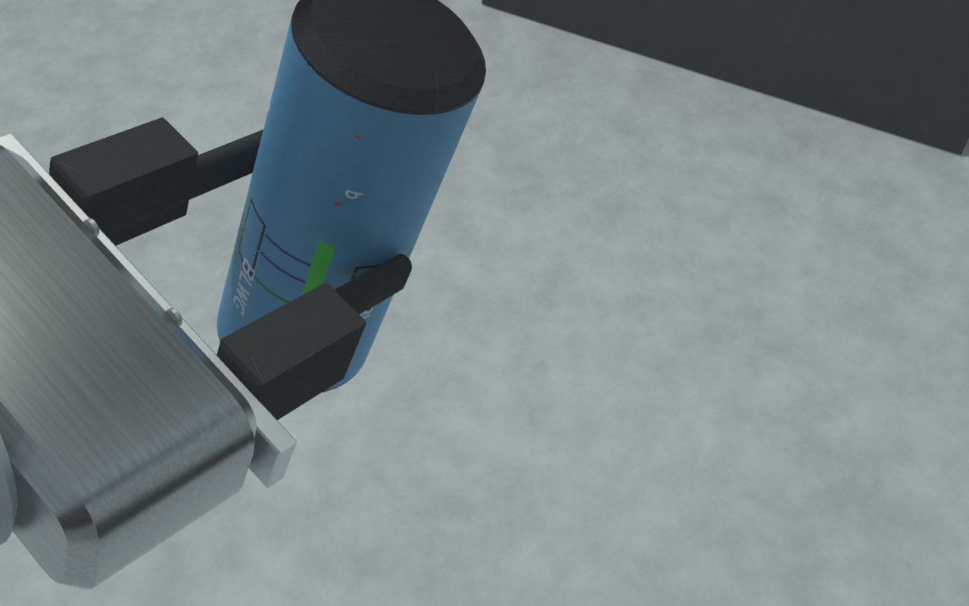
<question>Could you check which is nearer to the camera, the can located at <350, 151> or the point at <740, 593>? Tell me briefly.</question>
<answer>The can located at <350, 151> is nearer the lens.</answer>
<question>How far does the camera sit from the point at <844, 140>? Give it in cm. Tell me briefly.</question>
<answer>Roughly 153.0 centimetres.</answer>
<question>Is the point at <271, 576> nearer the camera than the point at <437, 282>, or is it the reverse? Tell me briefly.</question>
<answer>The closer one is the point at <271, 576>.</answer>
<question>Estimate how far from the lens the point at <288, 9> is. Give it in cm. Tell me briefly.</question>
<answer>172.7 centimetres.</answer>
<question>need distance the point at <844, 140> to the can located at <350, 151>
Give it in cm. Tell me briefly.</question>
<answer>Somewhere around 137.2 centimetres.</answer>
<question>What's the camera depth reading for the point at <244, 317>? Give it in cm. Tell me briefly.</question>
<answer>34.4 centimetres, roughly.</answer>
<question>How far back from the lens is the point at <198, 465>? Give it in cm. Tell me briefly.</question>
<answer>24.6 centimetres, roughly.</answer>
